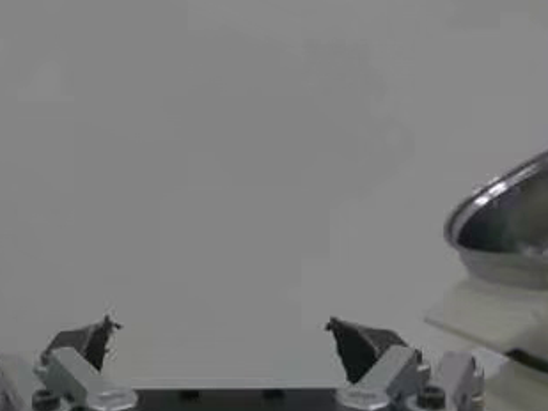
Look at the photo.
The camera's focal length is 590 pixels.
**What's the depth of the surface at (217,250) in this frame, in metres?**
0.683 metres

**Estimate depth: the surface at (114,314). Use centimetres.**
68.0 centimetres

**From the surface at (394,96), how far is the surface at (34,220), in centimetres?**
44.0 centimetres

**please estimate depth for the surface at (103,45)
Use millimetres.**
639 millimetres

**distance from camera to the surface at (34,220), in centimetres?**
65.6 centimetres

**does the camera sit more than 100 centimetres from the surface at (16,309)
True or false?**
false

